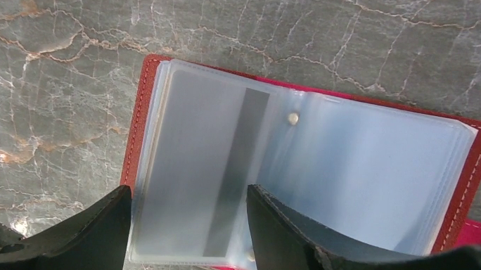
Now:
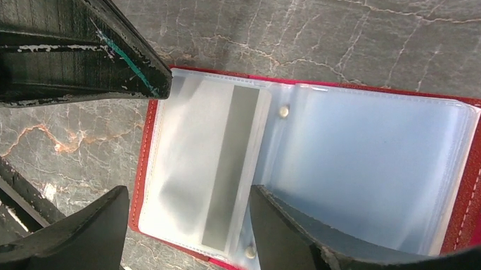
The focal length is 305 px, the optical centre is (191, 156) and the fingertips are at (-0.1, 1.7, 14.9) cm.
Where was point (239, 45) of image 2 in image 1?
[228, 39]
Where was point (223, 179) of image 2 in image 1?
[227, 185]
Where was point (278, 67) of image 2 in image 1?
[272, 64]
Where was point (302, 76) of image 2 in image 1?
[297, 74]
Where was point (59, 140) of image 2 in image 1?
[4, 149]
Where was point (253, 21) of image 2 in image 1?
[242, 13]
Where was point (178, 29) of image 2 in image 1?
[154, 18]
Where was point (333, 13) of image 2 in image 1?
[326, 10]
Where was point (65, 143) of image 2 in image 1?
[12, 152]
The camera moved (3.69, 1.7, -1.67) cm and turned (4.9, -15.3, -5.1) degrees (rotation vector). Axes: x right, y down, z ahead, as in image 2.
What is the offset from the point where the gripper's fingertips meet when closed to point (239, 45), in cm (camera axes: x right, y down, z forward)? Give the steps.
In image 1: (228, 39)
Lens distortion: small
With the camera's turn undone = (228, 39) rotated by (-4.9, 15.3, 5.1) degrees = (323, 68)
Disparity in x = 323 - 239 = 84 px
Pixels from centre = 323 - 191 = 132 px
Depth = (focal length * move right - pixels from centre * move ahead) / disparity = (305 * 3.69 - 132 * (-1.67)) / 84 = (1125.45 - (-220.44)) / 84 = 1345.89 / 84 = 16.0 cm
Right of the camera = (x - centre x) * depth / focal length = (239 - 191) * 16.0 / 305 = 2.5 cm
Down from the camera = (y - centre y) * depth / focal length = (45 - 156) * 16.0 / 305 = -5.8 cm
Offset = (right, down, depth) - fingertips = (2.5, -5.8, 16.0) - (-0.1, 1.7, 14.9) = (2.6, -7.5, 1.1) cm
Between the fingers? no
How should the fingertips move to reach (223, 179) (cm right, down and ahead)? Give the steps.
In image 1: (227, 185)
Lens distortion: small
With the camera's turn undone = (227, 185) rotated by (-4.9, 15.3, 5.1) degrees = (311, 222)
Disparity in x = 311 - 223 = 88 px
Pixels from centre = 311 - 191 = 120 px
Depth = (focal length * move right - pixels from centre * move ahead) / disparity = (305 * 3.69 - 120 * (-1.67)) / 88 = (1125.45 - (-200.4)) / 88 = 1325.85 / 88 = 15.1 cm
Right of the camera = (x - centre x) * depth / focal length = (223 - 191) * 15.1 / 305 = 1.6 cm
Down from the camera = (y - centre y) * depth / focal length = (179 - 156) * 15.1 / 305 = 1.1 cm
Offset = (right, down, depth) - fingertips = (1.6, 1.1, 15.1) - (-0.1, 1.7, 14.9) = (1.7, -0.6, 0.2) cm
Between the fingers? maybe
